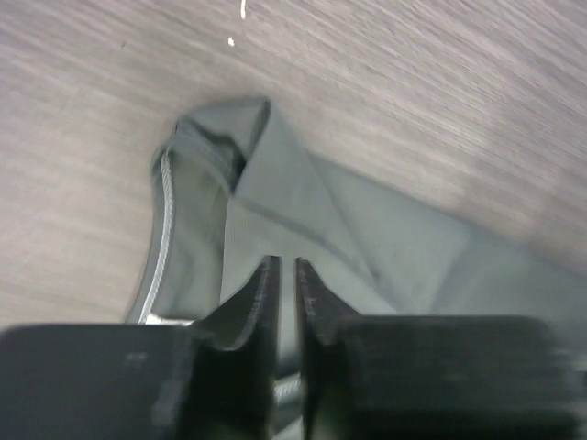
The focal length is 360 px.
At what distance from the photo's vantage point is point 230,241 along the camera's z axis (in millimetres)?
197

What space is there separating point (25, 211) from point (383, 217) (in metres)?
0.189

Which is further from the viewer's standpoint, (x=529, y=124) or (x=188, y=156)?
(x=529, y=124)

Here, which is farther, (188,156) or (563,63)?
(563,63)

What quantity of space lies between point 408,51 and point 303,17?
60mm

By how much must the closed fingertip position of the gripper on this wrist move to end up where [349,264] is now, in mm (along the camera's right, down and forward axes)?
(36, 7, 65)

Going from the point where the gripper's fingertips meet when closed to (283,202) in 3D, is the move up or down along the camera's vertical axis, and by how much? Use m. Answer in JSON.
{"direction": "up", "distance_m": 0.029}

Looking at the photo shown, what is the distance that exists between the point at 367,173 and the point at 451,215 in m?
0.063

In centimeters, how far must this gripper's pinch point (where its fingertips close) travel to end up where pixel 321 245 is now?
6.2

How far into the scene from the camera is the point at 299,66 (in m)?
0.184

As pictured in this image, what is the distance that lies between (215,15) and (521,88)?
0.584 feet

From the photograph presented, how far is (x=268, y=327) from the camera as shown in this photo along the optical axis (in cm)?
8.0

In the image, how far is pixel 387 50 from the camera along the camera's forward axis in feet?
0.625

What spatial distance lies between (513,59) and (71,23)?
23.1 centimetres

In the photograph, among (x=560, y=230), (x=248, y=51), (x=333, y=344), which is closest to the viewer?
(x=333, y=344)

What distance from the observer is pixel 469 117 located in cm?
20.9

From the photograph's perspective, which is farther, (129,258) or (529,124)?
(529,124)

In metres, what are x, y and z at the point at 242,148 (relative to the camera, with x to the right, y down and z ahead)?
(-0.026, -0.037, 0.184)

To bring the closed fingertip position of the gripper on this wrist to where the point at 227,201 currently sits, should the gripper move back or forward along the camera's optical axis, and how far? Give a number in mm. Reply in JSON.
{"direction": "forward", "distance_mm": 42}

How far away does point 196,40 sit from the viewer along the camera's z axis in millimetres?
172

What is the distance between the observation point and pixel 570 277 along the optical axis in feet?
0.828

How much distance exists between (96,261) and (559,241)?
0.949ft

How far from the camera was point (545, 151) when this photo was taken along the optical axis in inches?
8.84

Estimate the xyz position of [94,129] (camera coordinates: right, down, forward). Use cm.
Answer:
(-9.7, -4.4, 17.2)

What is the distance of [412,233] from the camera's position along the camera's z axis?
0.719ft

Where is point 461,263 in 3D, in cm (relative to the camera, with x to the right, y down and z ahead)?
(10.8, 2.7, 23.1)

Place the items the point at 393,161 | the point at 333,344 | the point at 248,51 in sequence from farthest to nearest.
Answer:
the point at 393,161 > the point at 248,51 > the point at 333,344
